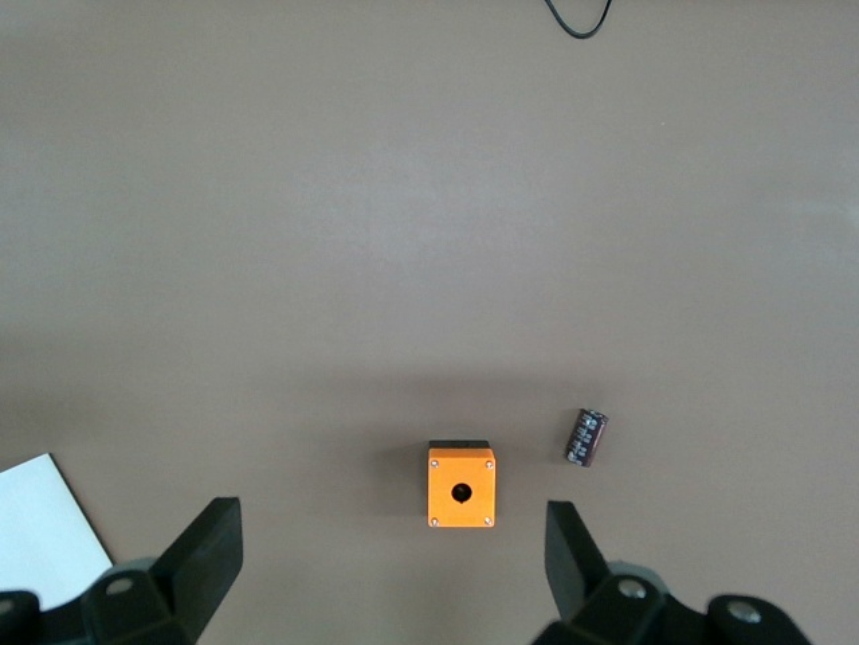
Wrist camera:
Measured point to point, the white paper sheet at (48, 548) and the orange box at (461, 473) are 18 in apart.
